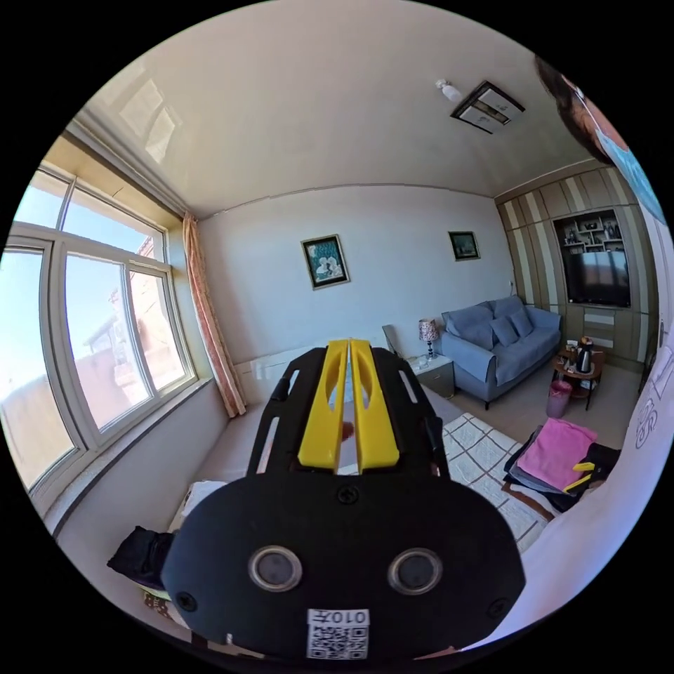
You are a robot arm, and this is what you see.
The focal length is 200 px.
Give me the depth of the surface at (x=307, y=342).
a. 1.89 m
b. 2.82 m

b

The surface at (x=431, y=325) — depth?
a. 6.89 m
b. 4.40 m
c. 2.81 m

c

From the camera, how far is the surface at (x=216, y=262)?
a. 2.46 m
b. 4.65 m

a

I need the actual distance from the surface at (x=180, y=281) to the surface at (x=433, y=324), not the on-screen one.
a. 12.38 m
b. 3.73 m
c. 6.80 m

b

